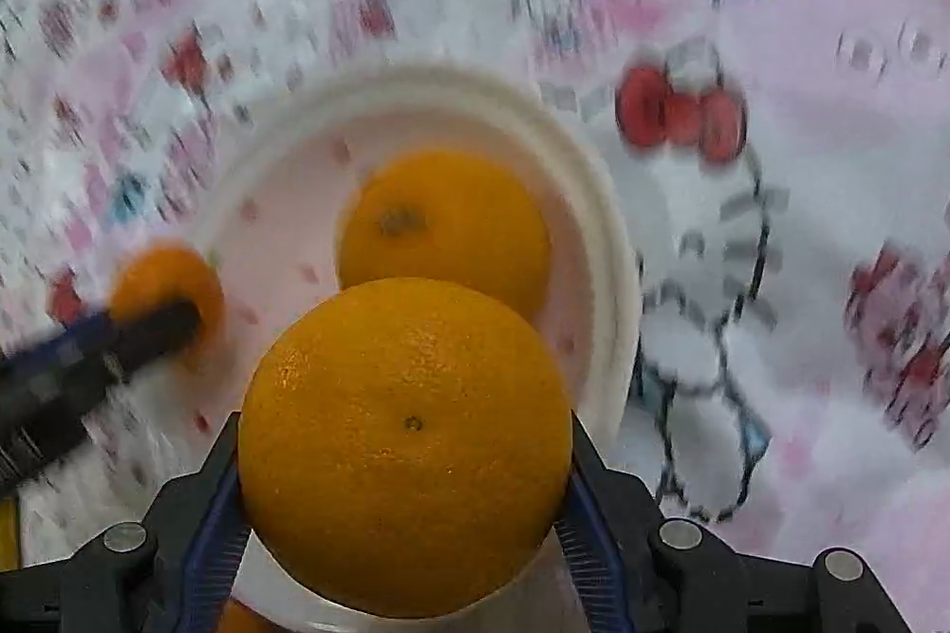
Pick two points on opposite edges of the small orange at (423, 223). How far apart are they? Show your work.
Actual span ~ 5.6 cm
Edges: (349, 211), (550, 244)
Apparent span = sqrt((550 - 349)**2 + (244 - 211)**2) = 204 px
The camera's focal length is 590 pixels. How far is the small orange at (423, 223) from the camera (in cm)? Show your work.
Distance = focal length * actual span / apparent span = 590 * 5.6 / 204 = 16.2 cm
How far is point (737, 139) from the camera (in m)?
0.136
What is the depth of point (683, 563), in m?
0.066
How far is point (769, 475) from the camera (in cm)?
11.6
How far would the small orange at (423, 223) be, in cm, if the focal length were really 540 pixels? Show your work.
Distance = focal length * actual span / apparent span = 540 * 5.6 / 204 = 14.8 cm
